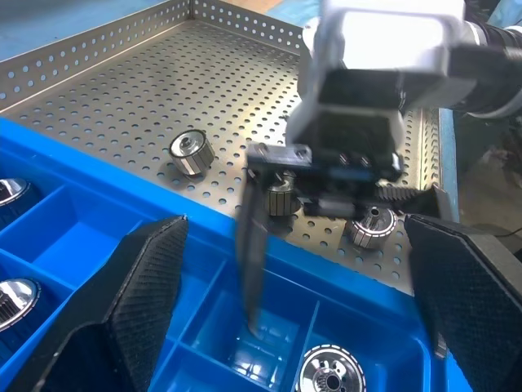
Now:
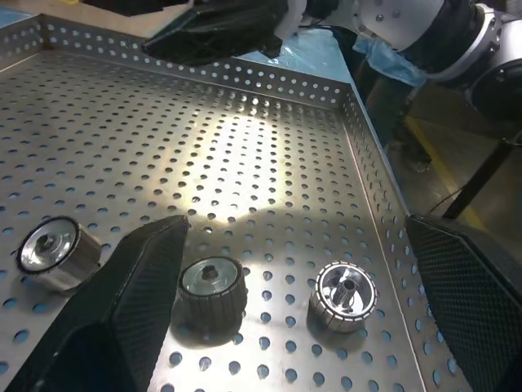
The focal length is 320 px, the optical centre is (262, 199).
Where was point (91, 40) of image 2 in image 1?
[223, 14]
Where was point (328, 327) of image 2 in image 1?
[354, 240]
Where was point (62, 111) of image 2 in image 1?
[197, 66]
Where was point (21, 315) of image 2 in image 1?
[165, 182]
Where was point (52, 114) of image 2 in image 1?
[190, 68]
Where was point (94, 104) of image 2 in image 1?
[218, 64]
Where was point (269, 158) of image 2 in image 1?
hidden
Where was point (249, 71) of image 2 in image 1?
hidden
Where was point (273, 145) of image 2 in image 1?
hidden
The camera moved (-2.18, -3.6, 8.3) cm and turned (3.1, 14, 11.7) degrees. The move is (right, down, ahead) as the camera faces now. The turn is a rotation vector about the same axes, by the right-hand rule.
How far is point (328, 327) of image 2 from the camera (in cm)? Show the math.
In image 1: (354, 240)
Lens distortion: small
Corrected for the turn = (354, 240) rotated by (-3.1, -14, -11.7) degrees = (282, 245)
Parallax in y = 245 - 327 = -82 px
Pixels from centre = 245 - 199 = 46 px
Depth = (focal length * move down - pixels from centre * move ahead) / parallax = (320 * (-3.6) - 46 * 8.3) / (-82) = (-1152 - 381.8) / (-82) = -1533.8 / (-82) = 18.7 cm
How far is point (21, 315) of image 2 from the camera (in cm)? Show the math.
In image 1: (165, 182)
Lens distortion: too large to triangulate
Depth by eye ≈ 16.0 cm
